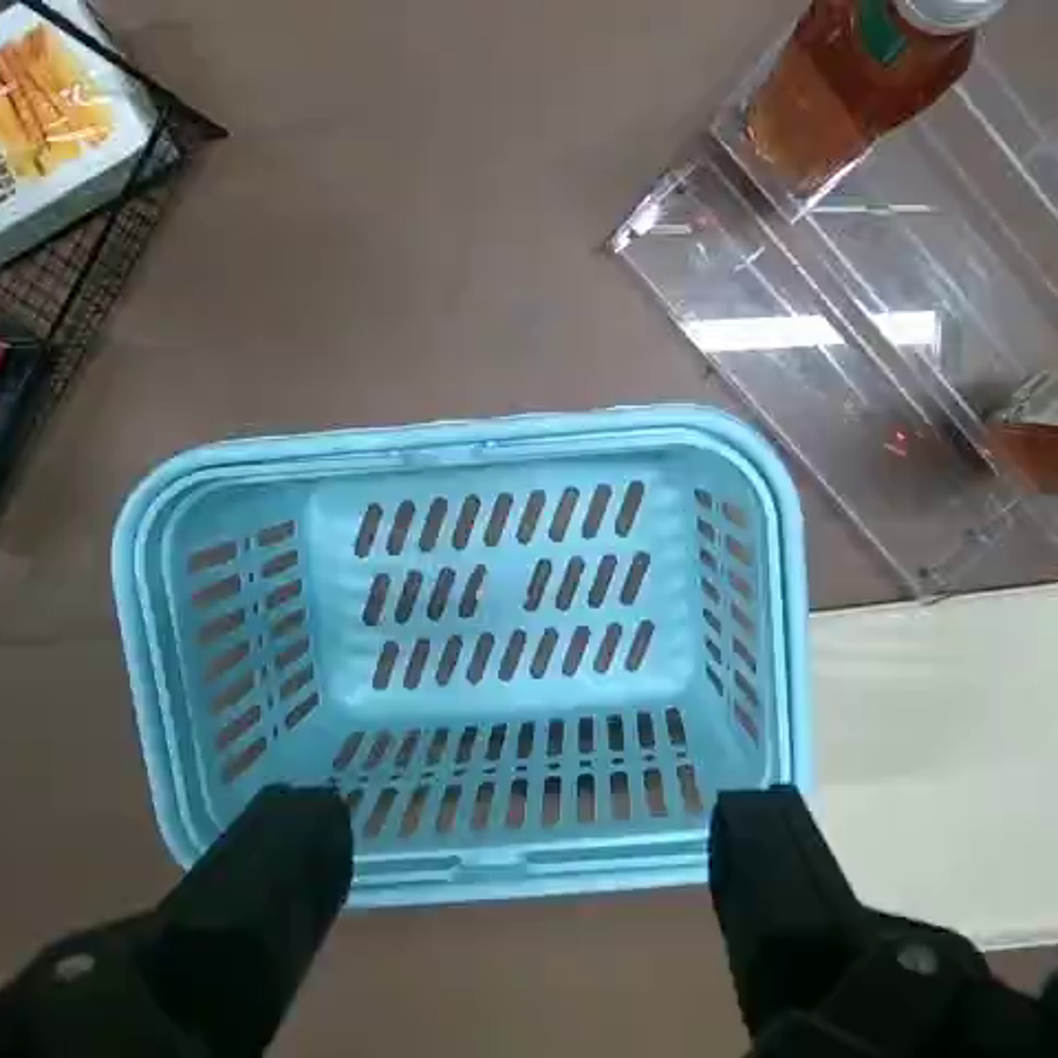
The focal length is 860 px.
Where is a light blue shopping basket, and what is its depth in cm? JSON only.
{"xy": [459, 455], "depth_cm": 39.6}
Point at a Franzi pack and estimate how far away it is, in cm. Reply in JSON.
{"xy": [20, 100], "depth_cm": 48.3}
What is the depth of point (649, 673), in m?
0.585
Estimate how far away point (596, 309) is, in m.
0.549
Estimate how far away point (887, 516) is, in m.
0.567
